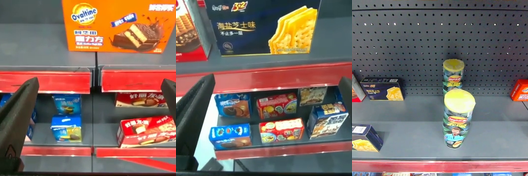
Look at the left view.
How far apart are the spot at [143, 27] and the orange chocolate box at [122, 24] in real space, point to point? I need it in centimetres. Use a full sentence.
The distance from the spot at [143, 27] to the orange chocolate box at [122, 24] is 3.8 centimetres.
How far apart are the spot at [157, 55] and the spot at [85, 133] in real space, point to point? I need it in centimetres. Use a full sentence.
The distance from the spot at [157, 55] to the spot at [85, 133] is 43.5 centimetres.
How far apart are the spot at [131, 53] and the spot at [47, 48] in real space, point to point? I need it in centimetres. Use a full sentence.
The distance from the spot at [131, 53] to the spot at [47, 48] is 17.1 centimetres.
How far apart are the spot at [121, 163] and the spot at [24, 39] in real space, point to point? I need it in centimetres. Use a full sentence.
The distance from the spot at [121, 163] to the spot at [24, 39] is 77.2 centimetres.
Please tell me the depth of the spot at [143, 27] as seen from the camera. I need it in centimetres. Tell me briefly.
The spot at [143, 27] is at a depth of 27.4 centimetres.
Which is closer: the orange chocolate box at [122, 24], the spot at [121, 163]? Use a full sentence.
Of the two, the orange chocolate box at [122, 24] and the spot at [121, 163], the one nearest the camera is the orange chocolate box at [122, 24].
